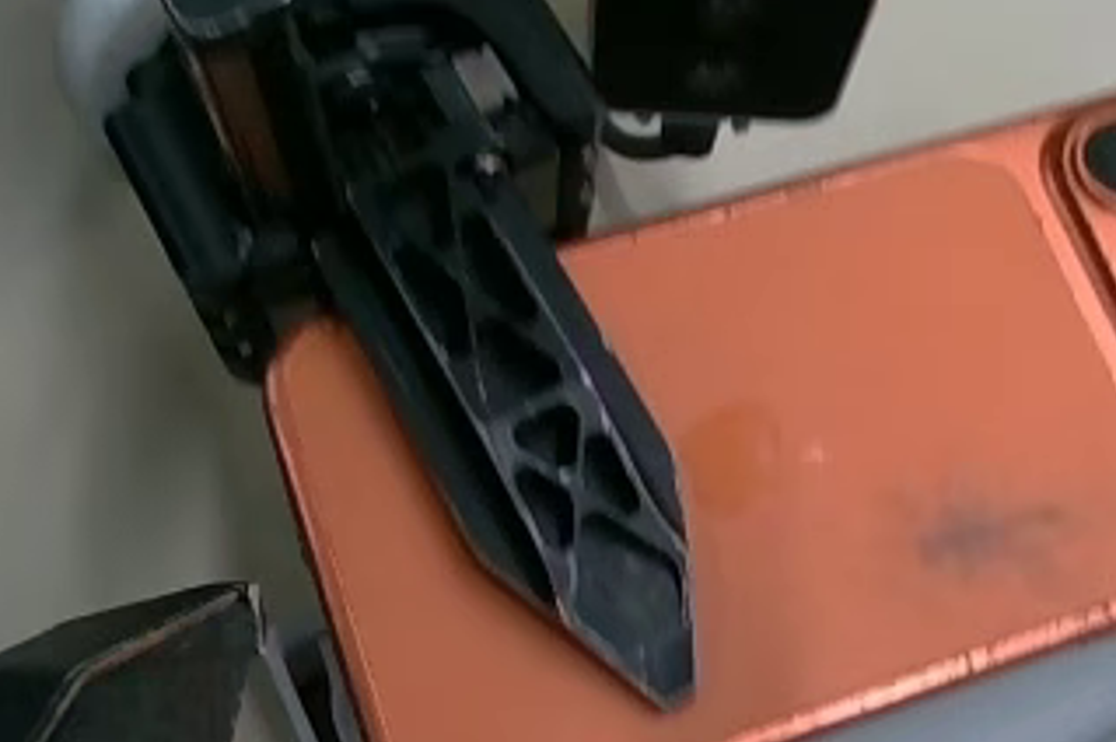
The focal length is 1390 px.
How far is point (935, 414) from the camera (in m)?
0.191
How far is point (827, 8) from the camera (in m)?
0.201
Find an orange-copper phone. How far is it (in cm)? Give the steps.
Pixel: (1005, 393)
Opposite edges: (790, 186), (941, 685)
Apparent span = sqrt((941 - 790)**2 + (685 - 186)**2) = 521 px
Actual span ~ 7.4 cm
Distance = focal length * actual span / apparent span = 1390 * 7.4 / 521 = 19.7 cm
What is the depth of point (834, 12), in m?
0.202
